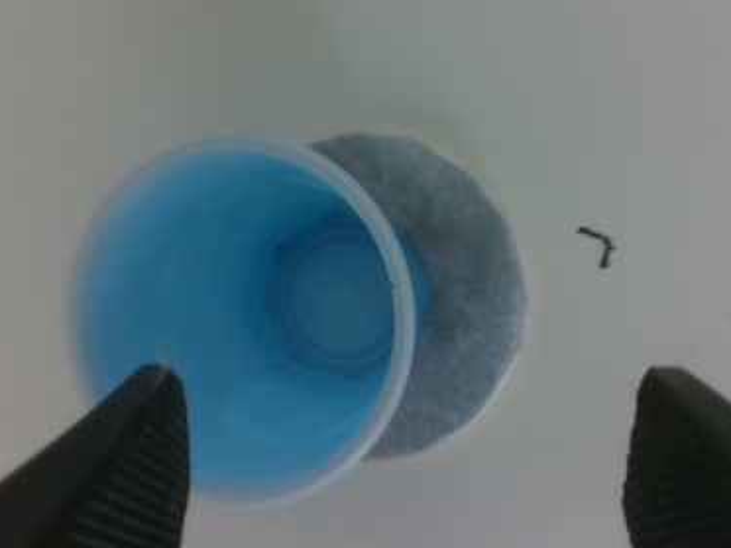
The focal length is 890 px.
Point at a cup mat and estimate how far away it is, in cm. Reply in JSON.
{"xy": [456, 297], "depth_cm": 25.0}
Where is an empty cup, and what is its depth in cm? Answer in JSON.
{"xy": [246, 313], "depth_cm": 24.9}
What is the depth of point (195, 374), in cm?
22.2
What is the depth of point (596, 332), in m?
0.243
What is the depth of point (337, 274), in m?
0.260
